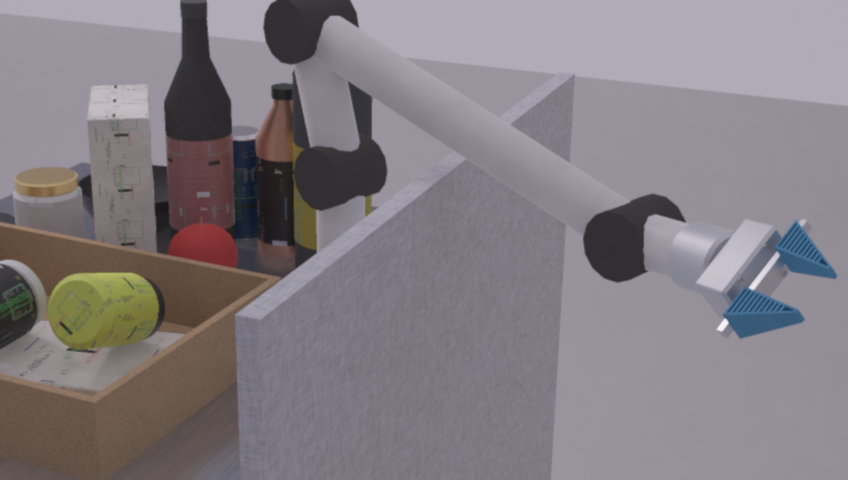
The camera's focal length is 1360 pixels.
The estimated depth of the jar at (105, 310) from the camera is 124 cm.
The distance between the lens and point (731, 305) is 103 cm.
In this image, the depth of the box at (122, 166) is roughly 142 cm.
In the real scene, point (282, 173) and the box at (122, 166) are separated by 21 cm, point to point.
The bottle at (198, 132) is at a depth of 152 cm.
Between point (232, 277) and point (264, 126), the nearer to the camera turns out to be point (232, 277).
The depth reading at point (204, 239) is 147 cm.
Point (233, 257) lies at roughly 149 cm from the camera.
